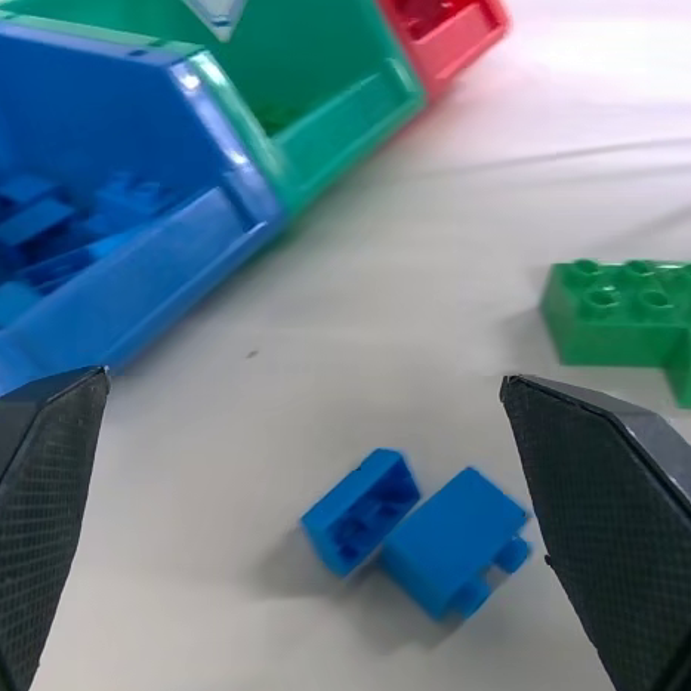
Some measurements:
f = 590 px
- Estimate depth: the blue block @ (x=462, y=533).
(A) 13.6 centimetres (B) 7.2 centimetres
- (A) 13.6 centimetres
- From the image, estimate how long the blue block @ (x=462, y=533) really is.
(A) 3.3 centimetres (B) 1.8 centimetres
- (A) 3.3 centimetres
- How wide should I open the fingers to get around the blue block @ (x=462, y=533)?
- 2.0 centimetres.
